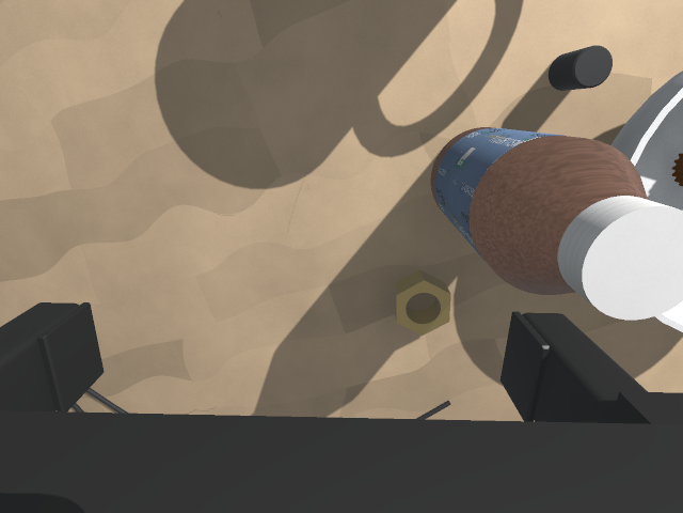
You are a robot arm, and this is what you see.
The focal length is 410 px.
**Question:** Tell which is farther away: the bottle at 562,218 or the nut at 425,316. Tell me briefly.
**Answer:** I think the nut.

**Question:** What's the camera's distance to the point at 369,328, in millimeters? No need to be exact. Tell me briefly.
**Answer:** Roughly 270 mm.

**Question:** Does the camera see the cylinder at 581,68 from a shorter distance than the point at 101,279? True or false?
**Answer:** true

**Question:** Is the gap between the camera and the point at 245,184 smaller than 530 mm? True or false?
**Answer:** true

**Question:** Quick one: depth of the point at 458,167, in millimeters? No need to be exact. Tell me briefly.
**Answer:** The depth is 184 mm.

